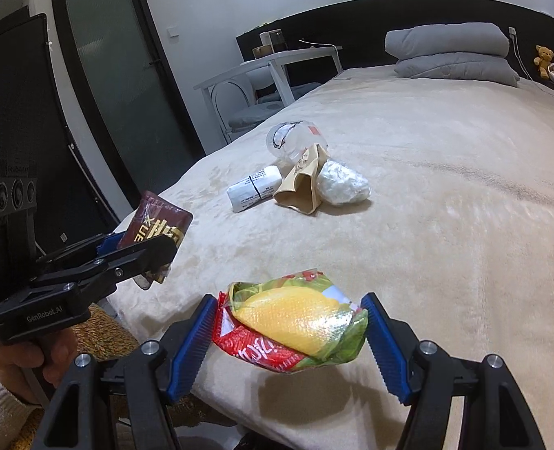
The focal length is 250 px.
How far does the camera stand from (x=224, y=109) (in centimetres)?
160.8

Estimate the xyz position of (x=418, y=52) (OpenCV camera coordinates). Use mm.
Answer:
(683, -870, 872)

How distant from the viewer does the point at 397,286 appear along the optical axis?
18.1 cm

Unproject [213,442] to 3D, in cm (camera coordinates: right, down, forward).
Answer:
(-17.7, 57.2, 46.3)

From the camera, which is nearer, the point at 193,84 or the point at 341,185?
the point at 341,185

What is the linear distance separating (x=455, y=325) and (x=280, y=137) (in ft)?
1.020

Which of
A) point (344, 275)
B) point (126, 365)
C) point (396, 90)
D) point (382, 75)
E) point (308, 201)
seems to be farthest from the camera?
point (382, 75)

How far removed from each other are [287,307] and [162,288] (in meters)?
0.221

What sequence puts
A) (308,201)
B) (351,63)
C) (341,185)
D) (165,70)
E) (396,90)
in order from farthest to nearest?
(351,63)
(165,70)
(396,90)
(308,201)
(341,185)

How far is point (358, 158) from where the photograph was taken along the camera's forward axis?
35.0cm

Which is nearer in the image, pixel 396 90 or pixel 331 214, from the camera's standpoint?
pixel 331 214

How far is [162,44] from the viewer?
130.4cm

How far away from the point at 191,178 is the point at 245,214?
254mm

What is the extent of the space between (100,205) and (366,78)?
1576mm

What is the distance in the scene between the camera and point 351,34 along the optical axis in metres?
1.398

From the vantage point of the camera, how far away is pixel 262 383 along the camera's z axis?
0.162 metres

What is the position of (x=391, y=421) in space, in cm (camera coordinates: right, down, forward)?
(7.2, 12.5, 11.0)

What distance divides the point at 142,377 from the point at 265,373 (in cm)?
13.2

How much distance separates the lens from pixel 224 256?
0.896ft

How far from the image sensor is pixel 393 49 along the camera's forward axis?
95.2 cm

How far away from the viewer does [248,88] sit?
174.6 centimetres

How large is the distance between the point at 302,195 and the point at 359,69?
5.229 feet

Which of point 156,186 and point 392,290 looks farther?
point 156,186
